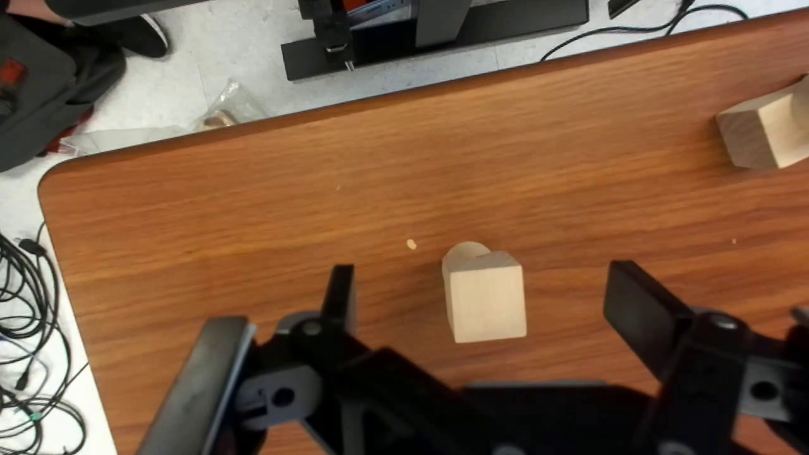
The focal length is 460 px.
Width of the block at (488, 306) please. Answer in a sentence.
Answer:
The true width of the block at (488, 306) is 1.4 inches.
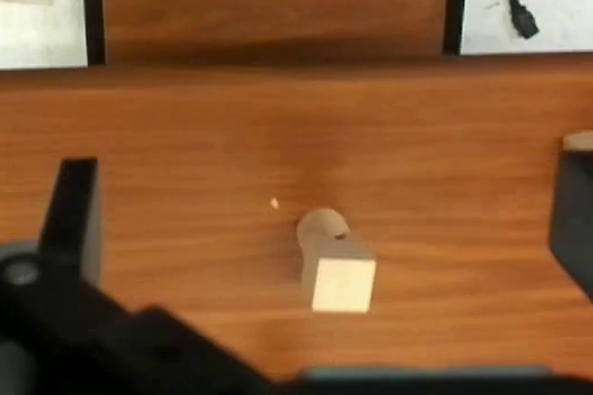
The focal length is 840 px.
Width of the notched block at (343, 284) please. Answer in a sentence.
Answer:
The true width of the notched block at (343, 284) is 1.6 inches.
